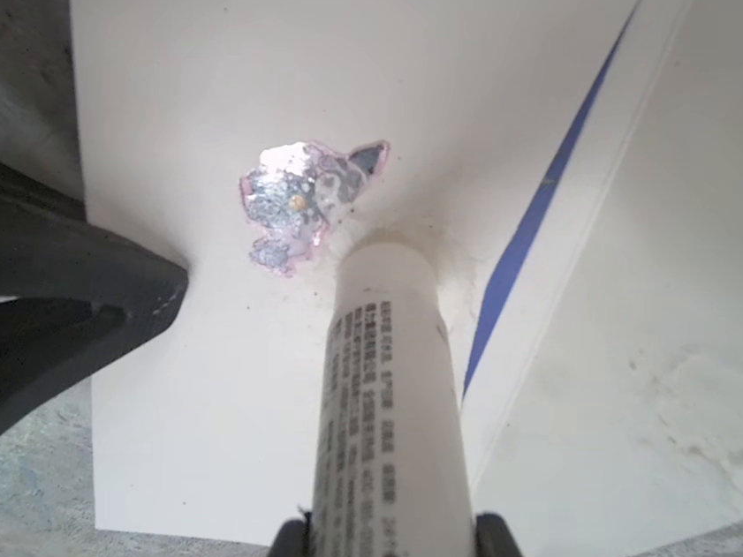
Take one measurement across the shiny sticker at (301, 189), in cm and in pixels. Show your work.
Physical size ≈ 2.1 cm
Edges: (259, 159), (340, 218)
Size in pixels = √((340 − 259)² + (218 − 159)²) = 100 px
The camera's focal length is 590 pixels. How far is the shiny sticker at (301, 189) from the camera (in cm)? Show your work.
Depth = focal length × physical size / size in pixels = 590 × 2.1 / 100 = 12.4 cm
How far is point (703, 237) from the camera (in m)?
0.13
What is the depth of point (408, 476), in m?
0.08
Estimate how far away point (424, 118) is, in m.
0.12
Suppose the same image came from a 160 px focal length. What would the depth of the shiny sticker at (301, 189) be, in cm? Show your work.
Depth = focal length × physical size / size in pixels = 160 × 2.1 / 100 = 3.4 cm
